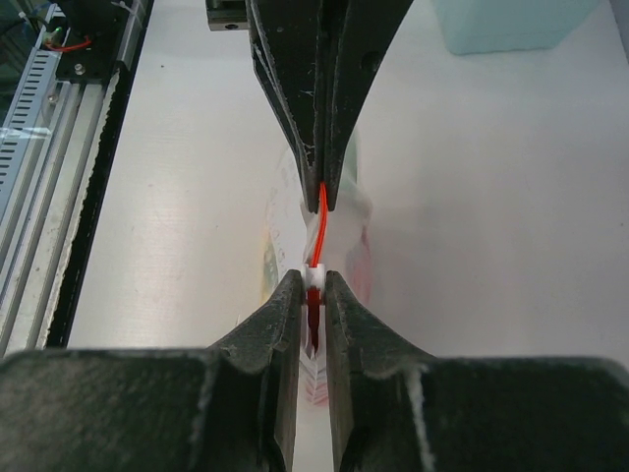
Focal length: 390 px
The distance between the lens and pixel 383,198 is 47 cm.
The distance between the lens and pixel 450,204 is 47 cm.
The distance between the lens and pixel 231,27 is 17 cm.
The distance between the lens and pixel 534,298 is 43 cm.
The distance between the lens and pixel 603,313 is 43 cm.
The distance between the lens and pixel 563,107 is 52 cm.
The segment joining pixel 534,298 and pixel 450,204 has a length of 14 cm.
